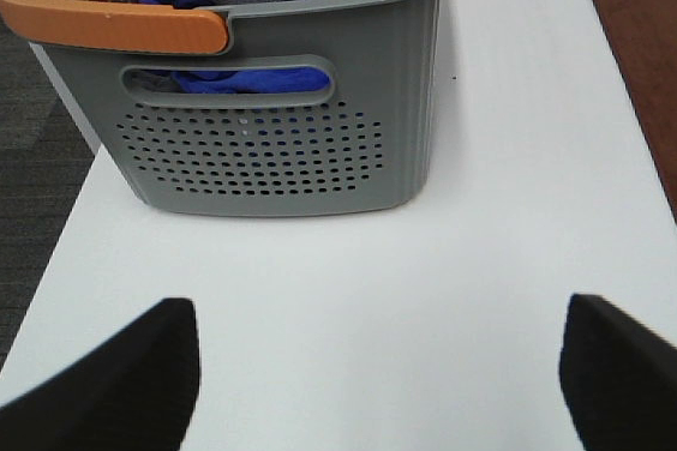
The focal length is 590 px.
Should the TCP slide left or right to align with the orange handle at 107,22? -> left
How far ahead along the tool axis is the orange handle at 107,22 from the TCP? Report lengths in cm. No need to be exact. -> 21cm
